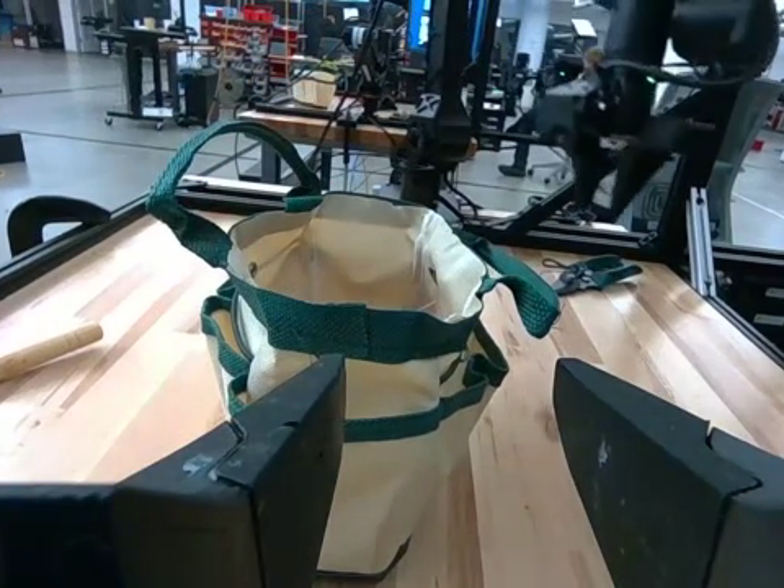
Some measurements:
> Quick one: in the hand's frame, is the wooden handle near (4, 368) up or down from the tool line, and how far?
down 0.115 m
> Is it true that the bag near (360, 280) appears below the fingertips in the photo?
no
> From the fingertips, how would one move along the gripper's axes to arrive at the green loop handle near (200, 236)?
left 0.098 m / up 0.004 m / forward 0.123 m
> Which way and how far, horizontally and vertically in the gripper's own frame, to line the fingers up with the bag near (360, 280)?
left 0.044 m / down 0.063 m
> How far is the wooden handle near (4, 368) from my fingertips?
0.389 m
